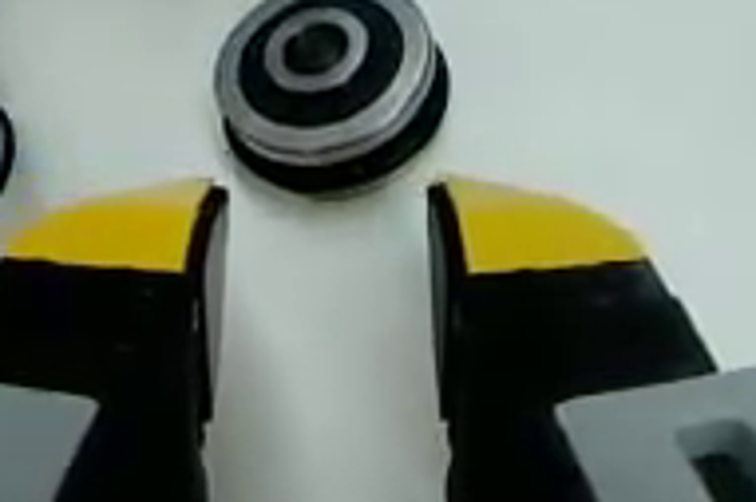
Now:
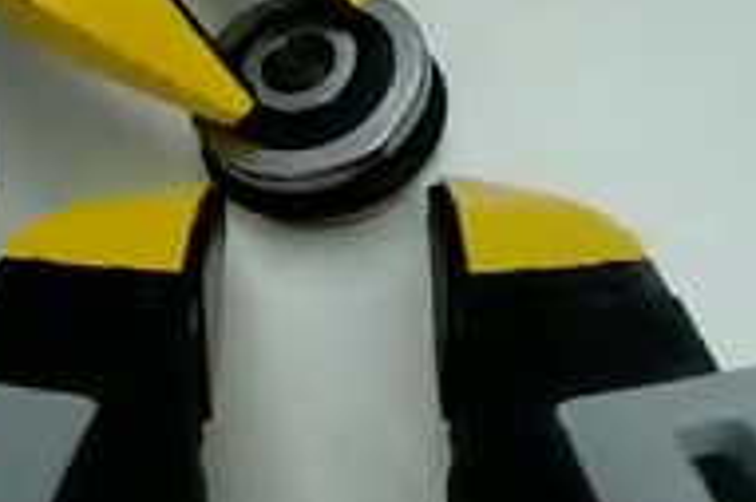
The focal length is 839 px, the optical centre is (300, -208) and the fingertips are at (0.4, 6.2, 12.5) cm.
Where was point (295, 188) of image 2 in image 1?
[307, 162]
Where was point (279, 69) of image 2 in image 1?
[295, 52]
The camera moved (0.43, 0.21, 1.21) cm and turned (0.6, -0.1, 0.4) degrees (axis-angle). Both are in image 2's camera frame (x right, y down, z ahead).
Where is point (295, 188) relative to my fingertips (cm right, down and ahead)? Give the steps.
In image 1: (307, 162)
Lens distortion: too large to triangulate
Estimated depth ≈ 12.3 cm
Right of the camera ≈ -0.1 cm
Down from the camera ≈ 6.3 cm
From the fingertips = (right, down, depth) - fingertips = (-0.1, 6.3, 12.3) - (0.4, 6.2, 12.5) = (-0.5, 0.1, -0.2) cm
Between the fingers? yes
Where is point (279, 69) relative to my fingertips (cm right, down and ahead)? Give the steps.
In image 1: (295, 52)
Lens distortion: too large to triangulate
Estimated depth ≈ 13.6 cm
Right of the camera ≈ -0.4 cm
Down from the camera ≈ 4.7 cm
From the fingertips = (right, down, depth) - fingertips = (-0.4, 4.7, 13.6) - (0.4, 6.2, 12.5) = (-0.8, -1.5, 1.1) cm
Between the fingers? maybe
